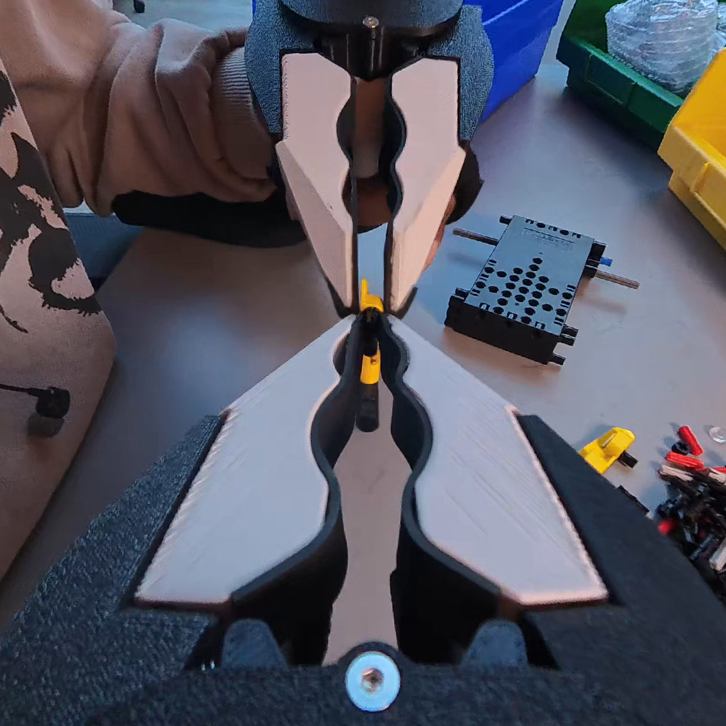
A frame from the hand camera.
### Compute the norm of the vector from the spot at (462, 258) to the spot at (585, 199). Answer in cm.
My estimate is 14.2 centimeters.

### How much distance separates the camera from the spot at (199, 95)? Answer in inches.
The camera is 11.6 inches from the spot at (199, 95).

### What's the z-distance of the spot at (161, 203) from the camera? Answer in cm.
Close to 35.3 centimeters.

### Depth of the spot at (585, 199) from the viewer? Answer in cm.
Roughly 40.0 centimeters.

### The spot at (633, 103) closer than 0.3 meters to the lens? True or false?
false

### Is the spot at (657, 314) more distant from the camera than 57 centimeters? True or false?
false

